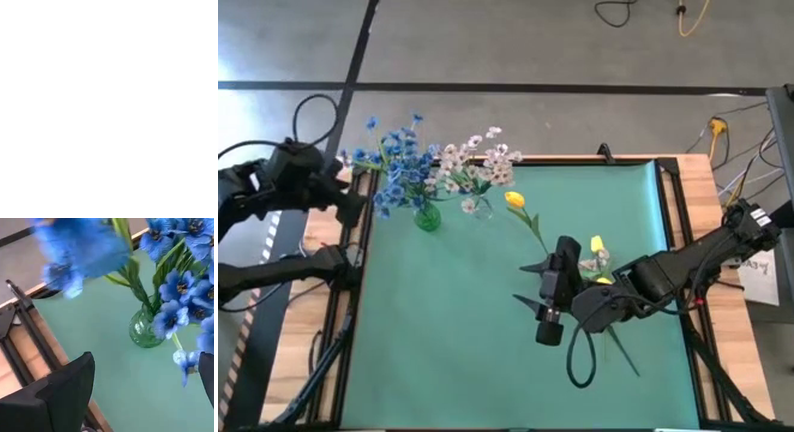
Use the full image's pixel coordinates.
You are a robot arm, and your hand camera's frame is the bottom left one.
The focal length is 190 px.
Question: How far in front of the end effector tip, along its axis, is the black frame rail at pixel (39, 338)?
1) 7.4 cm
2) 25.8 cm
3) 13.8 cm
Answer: 2)

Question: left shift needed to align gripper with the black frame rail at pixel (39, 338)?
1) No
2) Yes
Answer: 2)

